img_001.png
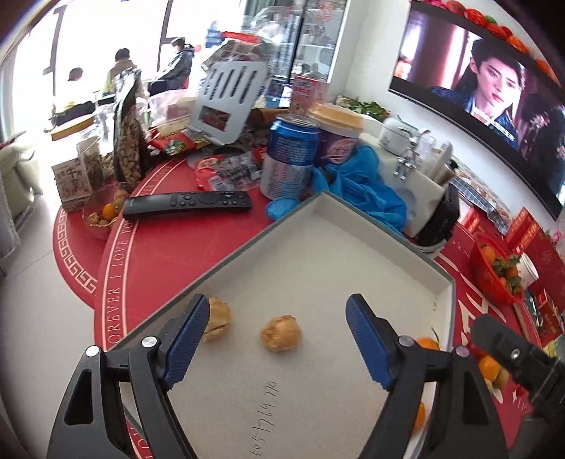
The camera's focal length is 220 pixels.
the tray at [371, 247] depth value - 25.3 centimeters.
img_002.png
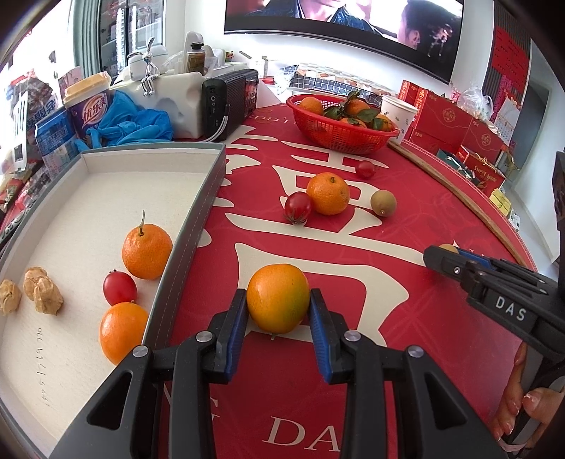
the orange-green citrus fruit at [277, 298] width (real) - 3.1 centimeters.
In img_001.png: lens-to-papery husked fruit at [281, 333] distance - 13.8 centimeters.
